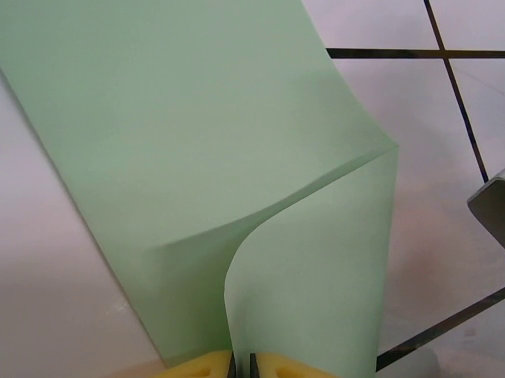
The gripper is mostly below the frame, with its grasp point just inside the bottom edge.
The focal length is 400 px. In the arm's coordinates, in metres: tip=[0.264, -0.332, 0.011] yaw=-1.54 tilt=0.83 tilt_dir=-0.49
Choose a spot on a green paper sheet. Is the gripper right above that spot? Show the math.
Green paper sheet: at (227, 173)
Going straight down, the gripper lands at: (244, 370)
Offset right in the picture ≈ -0.003 m
Offset up in the picture ≈ 0.050 m
Picture right, in the arm's axes = (cos(yaw), sin(yaw)) = (cos(-1.54), sin(-1.54)) = (0.031, -1.000)
Picture up, in the arm's axes = (-sin(yaw), cos(yaw)) = (1.000, 0.031)
Move = offset right × picture right + offset up × picture up = -0.003 × (0.031, -1.000) + 0.050 × (1.000, 0.031) = (0.050, 0.005) m
New position = tip + move = (0.264, -0.332) + (0.050, 0.005) = (0.314, -0.327) m
Length of the move = √(0.050² + 0.005²) = 0.050 m
Lined up (within 0.02 m)? 0.050 ≥ 0.02, so no
